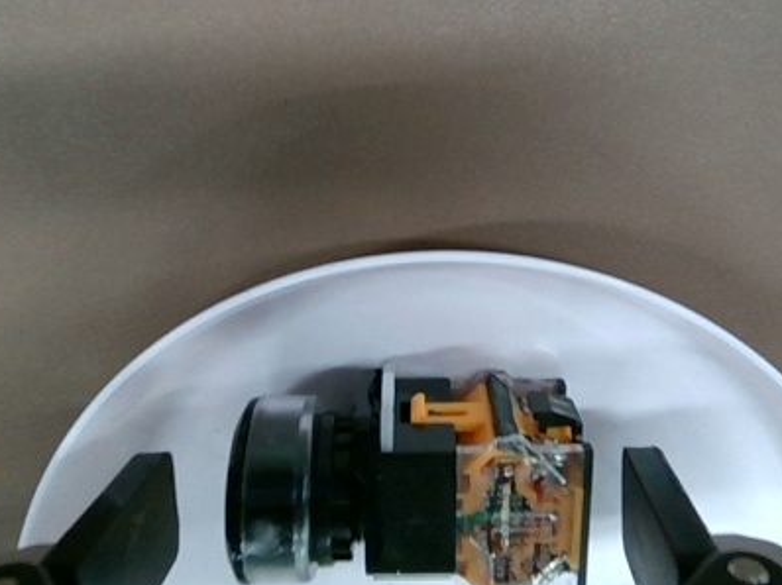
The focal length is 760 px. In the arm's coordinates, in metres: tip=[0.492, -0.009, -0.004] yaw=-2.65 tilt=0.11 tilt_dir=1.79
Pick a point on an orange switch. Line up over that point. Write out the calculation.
Orange switch: at (415, 489)
Going straight down, the gripper lands at: (398, 464)
Offset right in the image ≈ 0.006 m
Offset up in the image ≈ 0.011 m, after correcting for the viewing angle (in raw pixels, the point is below the landing spot)
Image right, in the arm's axes = (cos(yaw), sin(yaw)) = (cos(-2.65), sin(-2.65)) = (-0.882, -0.472)
Image up, in the arm's axes = (-sin(yaw), cos(yaw)) = (0.472, -0.882)
Move = offset right × image right + offset up × image up = 0.006 × (-0.882, -0.472) + 0.011 × (0.472, -0.882) = (0.000, -0.013) m
Goal = tip + move = (0.492, -0.009) + (0.000, -0.013) = (0.492, -0.022) m
Length of the move = √(0.000² + (-0.013)²) = 0.013 m
Lined up to begin with (within 0.02 m)? 0.013 < 0.02, so yes
